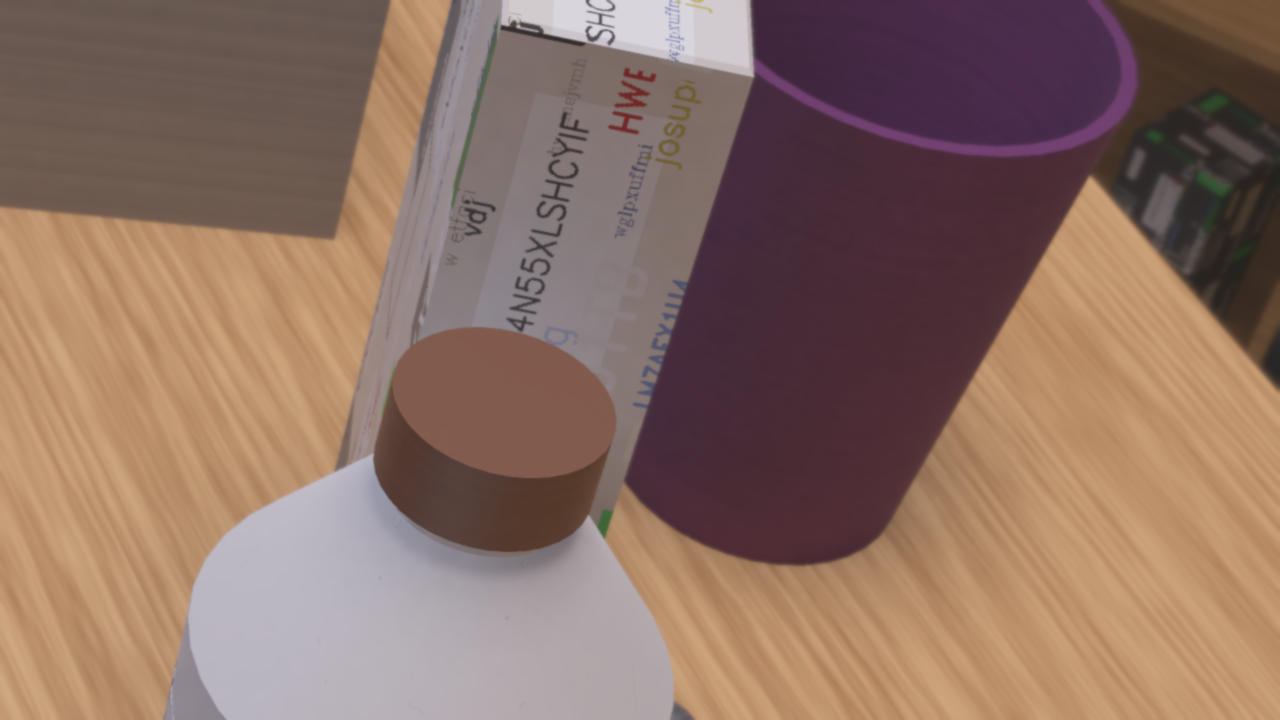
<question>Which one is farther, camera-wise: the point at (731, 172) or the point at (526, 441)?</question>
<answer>the point at (731, 172)</answer>
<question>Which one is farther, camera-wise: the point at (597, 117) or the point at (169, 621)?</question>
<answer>the point at (169, 621)</answer>
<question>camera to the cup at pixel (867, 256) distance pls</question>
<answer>0.585 m</answer>
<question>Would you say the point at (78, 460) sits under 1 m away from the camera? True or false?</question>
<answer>true</answer>
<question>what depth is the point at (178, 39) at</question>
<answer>0.653 m</answer>
